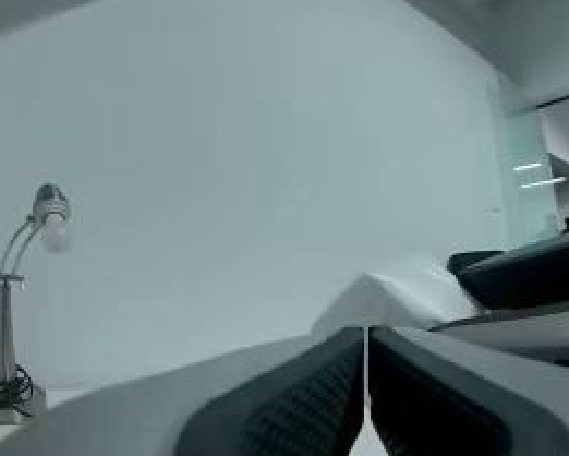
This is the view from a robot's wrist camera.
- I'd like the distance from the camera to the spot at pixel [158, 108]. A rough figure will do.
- Its depth is about 0.84 meters.
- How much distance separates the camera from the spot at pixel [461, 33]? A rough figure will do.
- That's 1.90 meters.
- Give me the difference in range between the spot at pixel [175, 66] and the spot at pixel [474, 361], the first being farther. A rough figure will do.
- My estimate is 0.79 meters.
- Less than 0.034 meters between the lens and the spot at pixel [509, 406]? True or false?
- false
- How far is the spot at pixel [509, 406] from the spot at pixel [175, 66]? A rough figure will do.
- 1.01 meters
